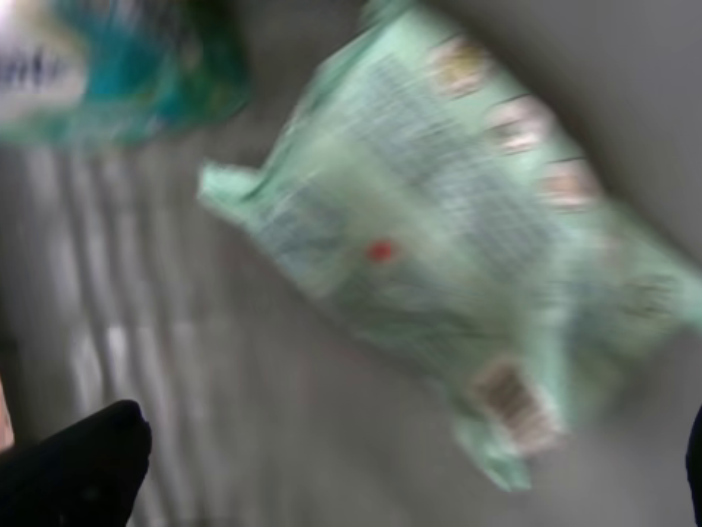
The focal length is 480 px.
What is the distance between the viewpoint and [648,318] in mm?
131

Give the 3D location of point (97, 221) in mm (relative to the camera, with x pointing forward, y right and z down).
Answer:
(165, -84, -14)

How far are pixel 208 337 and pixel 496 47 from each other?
0.418 ft

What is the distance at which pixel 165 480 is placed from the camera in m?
0.175

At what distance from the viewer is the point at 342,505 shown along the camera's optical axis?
0.160 meters

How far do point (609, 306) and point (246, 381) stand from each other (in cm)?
11.7

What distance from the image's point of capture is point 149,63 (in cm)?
10.6

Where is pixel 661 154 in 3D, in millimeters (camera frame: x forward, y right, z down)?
(125, 87, -31)

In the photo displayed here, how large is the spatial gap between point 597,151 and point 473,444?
3.75 inches

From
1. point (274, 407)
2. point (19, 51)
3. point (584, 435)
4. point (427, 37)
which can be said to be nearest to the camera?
point (19, 51)

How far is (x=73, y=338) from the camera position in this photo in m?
0.173

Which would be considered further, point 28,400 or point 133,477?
point 28,400

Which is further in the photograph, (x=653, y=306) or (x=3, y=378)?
(x=3, y=378)

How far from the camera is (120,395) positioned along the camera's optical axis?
6.82 inches

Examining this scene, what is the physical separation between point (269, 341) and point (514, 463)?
87mm

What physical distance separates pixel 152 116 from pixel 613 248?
126 millimetres

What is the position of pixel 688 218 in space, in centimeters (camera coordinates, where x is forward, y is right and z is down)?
(12.5, 9.5, -1.3)

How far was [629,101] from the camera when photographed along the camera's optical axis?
12.5cm

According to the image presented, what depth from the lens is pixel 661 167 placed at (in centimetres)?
12.5

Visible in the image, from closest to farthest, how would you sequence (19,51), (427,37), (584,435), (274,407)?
(19,51), (427,37), (584,435), (274,407)

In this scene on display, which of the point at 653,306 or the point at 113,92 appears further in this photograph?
the point at 653,306

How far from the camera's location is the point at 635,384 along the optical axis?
0.134 metres

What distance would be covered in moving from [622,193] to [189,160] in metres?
0.132
